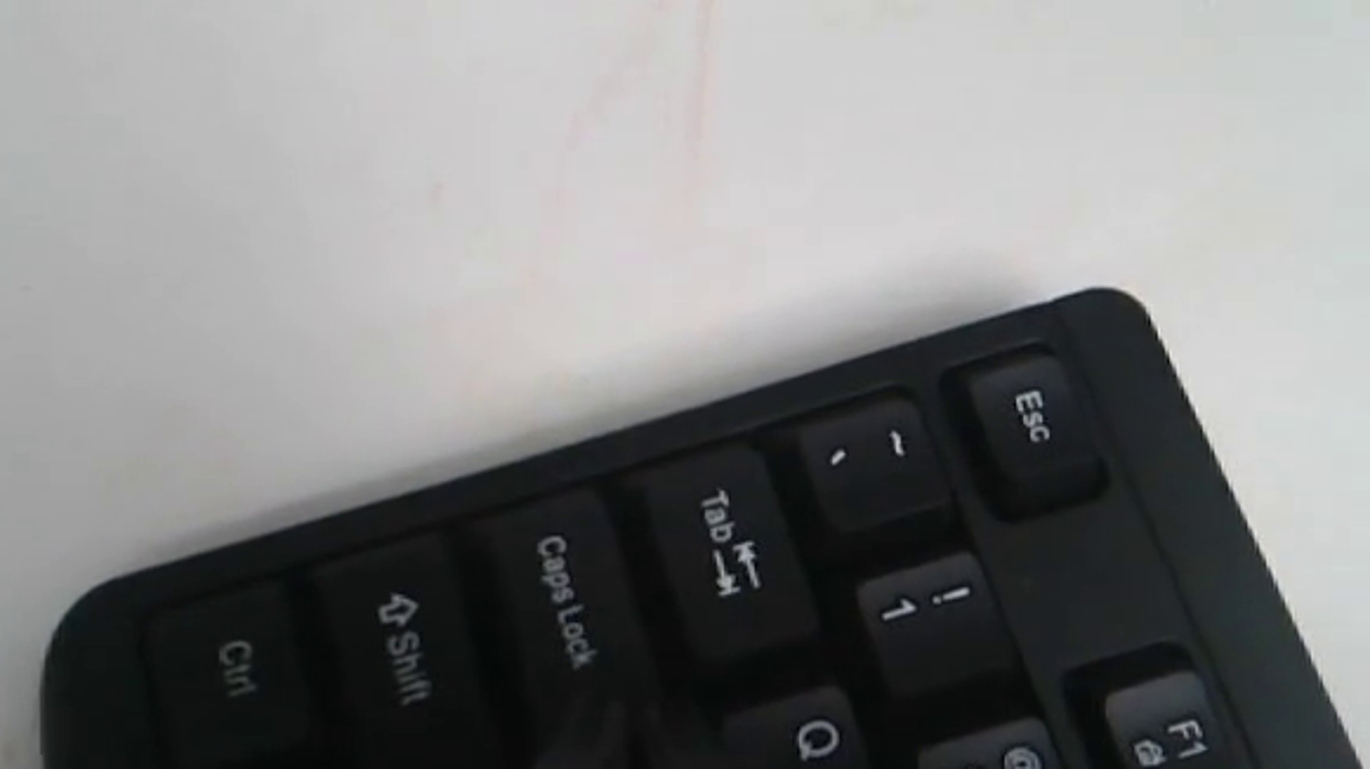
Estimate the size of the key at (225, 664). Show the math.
Actual span ≈ 2.0 cm
Edges: (209, 601), (250, 763)
Span in pixels = √((250 - 209)² + (763 - 601)²) = 167 px
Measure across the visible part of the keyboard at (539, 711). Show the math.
Actual span ≈ 14.4 cm
Edges: (43, 711), (1331, 711)
Span in pixels = 1331 - 43 = 1288 px
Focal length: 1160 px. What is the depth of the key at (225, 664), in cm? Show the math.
Depth = focal length × actual span / span in pixels = 1160 × 2.0 / 167 = 13.9 cm
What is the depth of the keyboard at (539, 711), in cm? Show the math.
Depth = focal length × actual span / span in pixels = 1160 × 14.4 / 1288 = 13.0 cm
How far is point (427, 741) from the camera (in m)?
0.127
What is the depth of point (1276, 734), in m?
0.125
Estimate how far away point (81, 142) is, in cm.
17.2
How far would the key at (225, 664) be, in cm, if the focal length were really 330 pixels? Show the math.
Depth = focal length × actual span / span in pixels = 330 × 2.0 / 167 = 4.0 cm
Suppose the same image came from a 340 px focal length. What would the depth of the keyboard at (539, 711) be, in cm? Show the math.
Depth = focal length × actual span / span in pixels = 340 × 14.4 / 1288 = 3.8 cm
